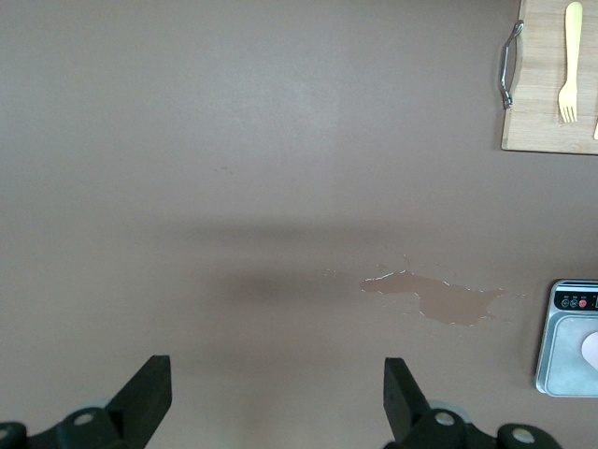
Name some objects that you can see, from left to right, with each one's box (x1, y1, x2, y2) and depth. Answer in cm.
1. brown liquid spill: [360, 270, 504, 326]; 59.3 cm
2. wooden tray: [502, 0, 598, 154]; 53.3 cm
3. silver digital kitchen scale: [536, 280, 598, 398]; 58.6 cm
4. wooden fork: [558, 2, 582, 123]; 52.0 cm

